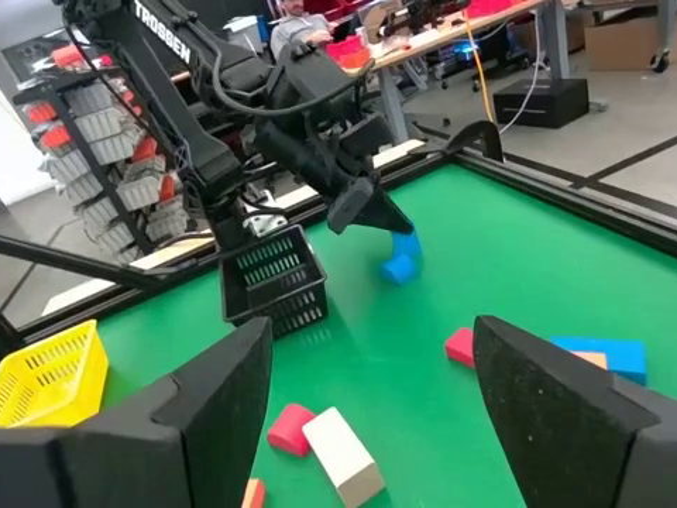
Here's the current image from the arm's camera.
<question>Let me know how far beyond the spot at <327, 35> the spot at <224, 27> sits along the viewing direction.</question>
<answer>0.54 meters more distance.</answer>
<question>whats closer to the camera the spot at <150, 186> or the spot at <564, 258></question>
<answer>I'd say the spot at <564, 258>.</answer>
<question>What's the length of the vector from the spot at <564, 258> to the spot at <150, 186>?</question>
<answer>Roughly 2.65 meters.</answer>
